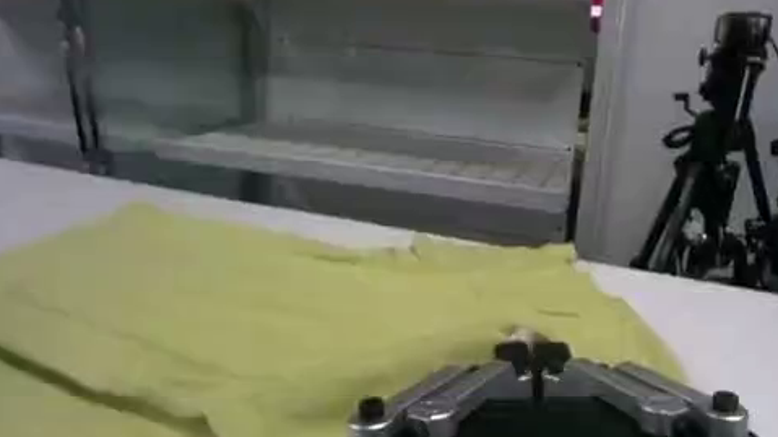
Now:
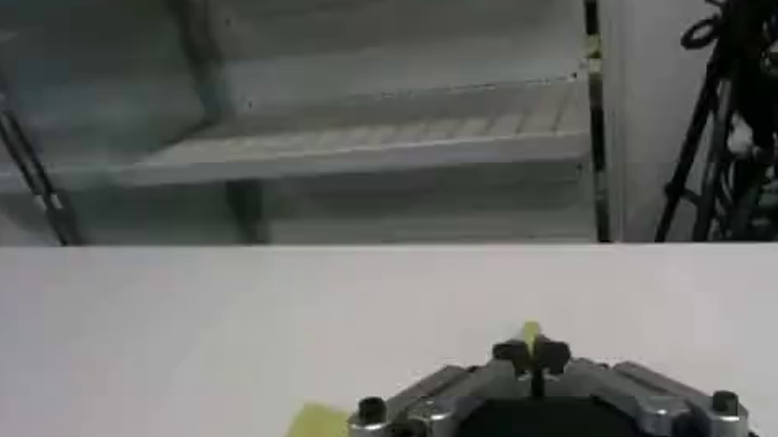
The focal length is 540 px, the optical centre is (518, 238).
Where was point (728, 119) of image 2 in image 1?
[688, 210]
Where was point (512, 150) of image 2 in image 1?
[502, 196]
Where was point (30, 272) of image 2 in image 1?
[107, 197]
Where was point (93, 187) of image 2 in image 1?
[131, 153]
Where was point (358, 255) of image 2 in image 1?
[369, 233]
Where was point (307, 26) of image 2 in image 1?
[350, 59]
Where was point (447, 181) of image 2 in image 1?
[440, 216]
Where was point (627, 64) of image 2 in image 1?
[617, 149]
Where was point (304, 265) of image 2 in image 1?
[328, 231]
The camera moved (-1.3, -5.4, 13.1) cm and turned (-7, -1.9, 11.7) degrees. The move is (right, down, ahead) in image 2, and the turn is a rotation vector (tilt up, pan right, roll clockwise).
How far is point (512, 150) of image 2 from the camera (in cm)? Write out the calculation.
Match in image 1: (502, 196)
Lens distortion: small
Corrected for the turn = (502, 196) rotated by (7, 1.9, -11.7) degrees = (505, 132)
Parallax in y = 132 - 150 = -18 px
Pixels from centre = 132 - 238 = -106 px
Depth = (focal length * move down - pixels from centre * move ahead) / parallax = (540 * (-5.4) - (-106) * 13.1) / (-18) = (-2916 - (-1388.6)) / (-18) = -1527.4 / (-18) = 84.9 cm
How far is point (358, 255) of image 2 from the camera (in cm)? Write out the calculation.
Match in image 1: (369, 233)
Lens distortion: small
Corrected for the turn = (369, 233) rotated by (7, 1.9, -11.7) degrees = (383, 196)
Parallax in y = 196 - 255 = -59 px
Pixels from centre = 196 - 238 = -42 px
Depth = (focal length * move down - pixels from centre * move ahead) / parallax = (540 * (-5.4) - (-42) * 13.1) / (-59) = (-2916 - (-550.2)) / (-59) = -2365.8 / (-59) = 40.1 cm
